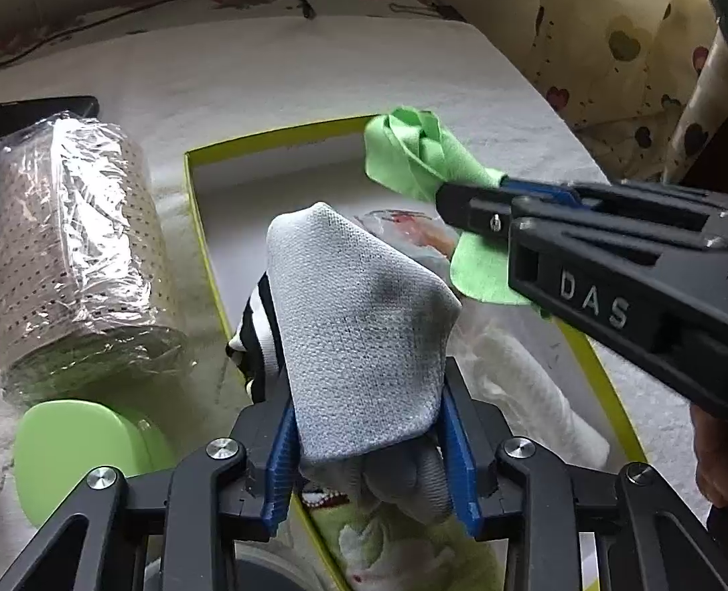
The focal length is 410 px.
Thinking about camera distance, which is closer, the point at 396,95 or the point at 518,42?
the point at 396,95

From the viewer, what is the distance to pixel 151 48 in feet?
0.868

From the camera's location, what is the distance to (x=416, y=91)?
297 mm

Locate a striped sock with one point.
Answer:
(256, 318)

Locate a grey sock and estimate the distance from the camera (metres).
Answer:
(364, 318), 0.092 metres

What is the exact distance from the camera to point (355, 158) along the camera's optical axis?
0.782 feet

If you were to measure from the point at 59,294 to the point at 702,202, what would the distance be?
214 millimetres

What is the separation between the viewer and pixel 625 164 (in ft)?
1.818

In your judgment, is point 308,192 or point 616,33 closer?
point 308,192

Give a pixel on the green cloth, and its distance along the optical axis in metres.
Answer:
[417, 156], 0.161 metres

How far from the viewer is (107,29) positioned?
269 mm

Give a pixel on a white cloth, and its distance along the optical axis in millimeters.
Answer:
[531,398], 171 millimeters

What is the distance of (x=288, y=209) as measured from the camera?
217 millimetres

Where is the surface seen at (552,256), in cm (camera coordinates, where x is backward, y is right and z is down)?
(-8.6, 4.2, -0.8)

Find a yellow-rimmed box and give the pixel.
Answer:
(203, 223)

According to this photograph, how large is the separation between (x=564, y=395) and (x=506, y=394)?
5.0cm

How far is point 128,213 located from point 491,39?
1.782 ft

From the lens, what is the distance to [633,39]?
1.300 ft

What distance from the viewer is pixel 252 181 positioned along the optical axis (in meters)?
0.214

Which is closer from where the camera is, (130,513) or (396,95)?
(130,513)

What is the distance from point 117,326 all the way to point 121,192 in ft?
0.202

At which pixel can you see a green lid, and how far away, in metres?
(69, 458), 0.096 metres

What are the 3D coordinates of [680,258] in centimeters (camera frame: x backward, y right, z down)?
(-6.5, 6.4, -0.6)
